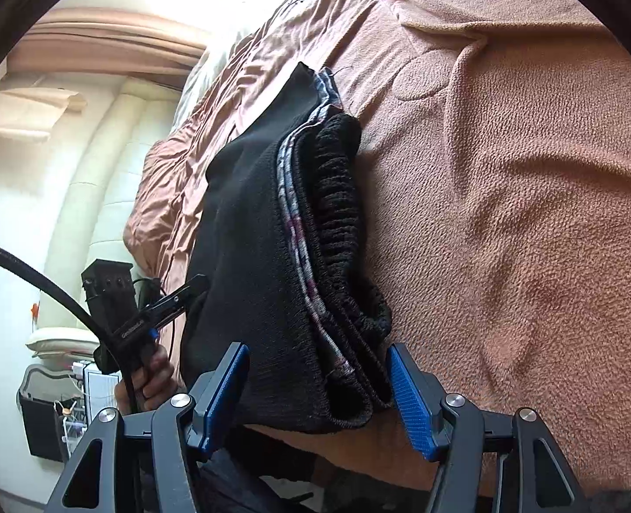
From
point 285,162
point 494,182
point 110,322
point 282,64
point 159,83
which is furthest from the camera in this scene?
point 159,83

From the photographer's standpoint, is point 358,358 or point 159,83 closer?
point 358,358

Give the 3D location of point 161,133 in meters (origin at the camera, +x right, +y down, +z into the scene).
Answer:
(-0.827, -0.679, 1.212)

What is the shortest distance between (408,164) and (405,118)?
1.26 inches

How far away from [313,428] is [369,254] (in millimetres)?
91

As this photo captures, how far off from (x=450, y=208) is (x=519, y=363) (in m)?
0.071

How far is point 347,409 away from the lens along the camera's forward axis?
0.107 metres

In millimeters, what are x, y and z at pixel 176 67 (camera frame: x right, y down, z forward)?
(-730, -1021, 1060)

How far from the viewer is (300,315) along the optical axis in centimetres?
11.8

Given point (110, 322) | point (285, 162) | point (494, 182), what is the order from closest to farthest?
point (494, 182), point (285, 162), point (110, 322)

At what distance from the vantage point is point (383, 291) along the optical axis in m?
0.130

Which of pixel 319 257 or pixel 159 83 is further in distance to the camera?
pixel 159 83

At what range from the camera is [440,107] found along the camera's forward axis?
12.2cm

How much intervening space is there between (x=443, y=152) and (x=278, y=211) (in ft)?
0.287

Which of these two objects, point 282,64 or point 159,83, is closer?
point 282,64

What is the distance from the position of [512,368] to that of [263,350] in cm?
11.6

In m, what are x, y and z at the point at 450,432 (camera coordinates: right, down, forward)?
(0.038, 0.049, 0.059)

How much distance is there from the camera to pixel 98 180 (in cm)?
103.9

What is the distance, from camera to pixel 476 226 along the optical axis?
95 mm

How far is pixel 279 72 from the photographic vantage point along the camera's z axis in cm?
34.6

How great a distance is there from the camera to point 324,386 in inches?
4.22

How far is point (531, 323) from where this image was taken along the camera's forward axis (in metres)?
0.071

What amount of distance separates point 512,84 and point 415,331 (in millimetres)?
131
